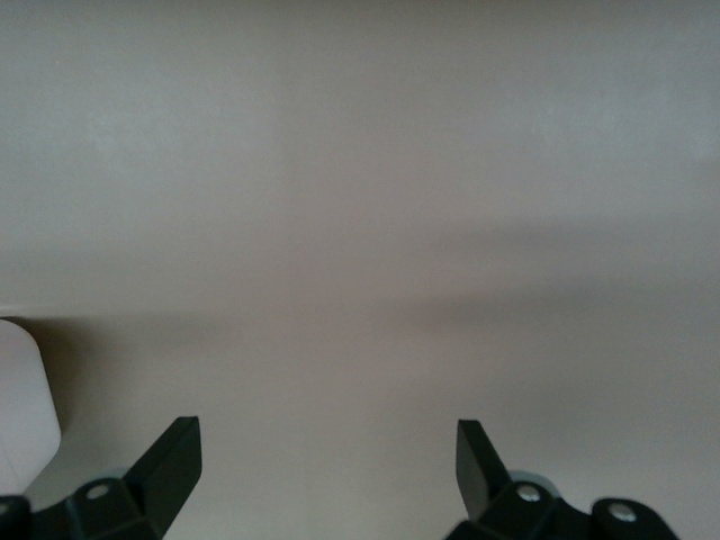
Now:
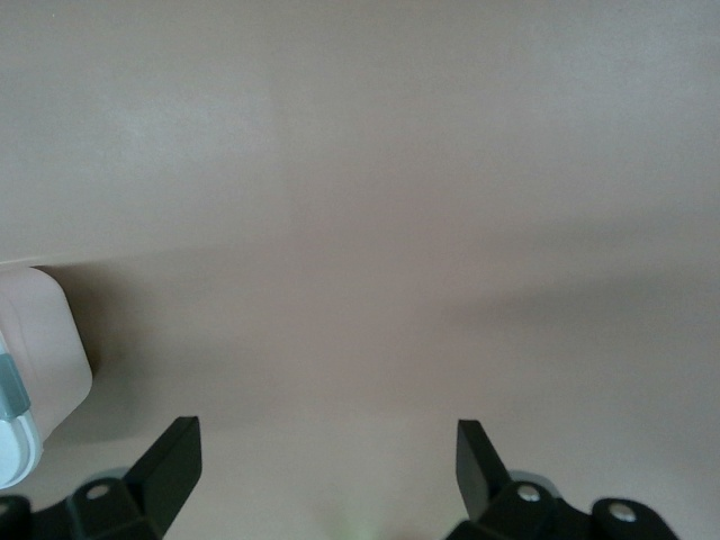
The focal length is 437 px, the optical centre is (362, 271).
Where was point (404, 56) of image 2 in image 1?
[417, 142]
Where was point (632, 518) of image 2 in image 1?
on the gripper
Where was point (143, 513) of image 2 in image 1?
on the gripper
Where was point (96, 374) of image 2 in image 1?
[65, 431]
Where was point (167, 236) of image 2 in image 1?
[157, 295]
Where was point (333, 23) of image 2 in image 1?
[351, 103]
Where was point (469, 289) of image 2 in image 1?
[460, 367]
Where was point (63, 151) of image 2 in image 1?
[52, 200]
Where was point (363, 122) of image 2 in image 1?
[372, 200]
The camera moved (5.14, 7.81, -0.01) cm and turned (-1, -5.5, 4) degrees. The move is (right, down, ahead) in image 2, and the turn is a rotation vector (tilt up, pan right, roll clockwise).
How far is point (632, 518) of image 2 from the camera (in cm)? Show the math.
In image 1: it moves with the camera, so can't triangulate
Depth by eye ≈ 9.3 cm
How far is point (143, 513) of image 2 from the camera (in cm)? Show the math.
In image 1: it moves with the camera, so can't triangulate
Depth by eye ≈ 11.4 cm
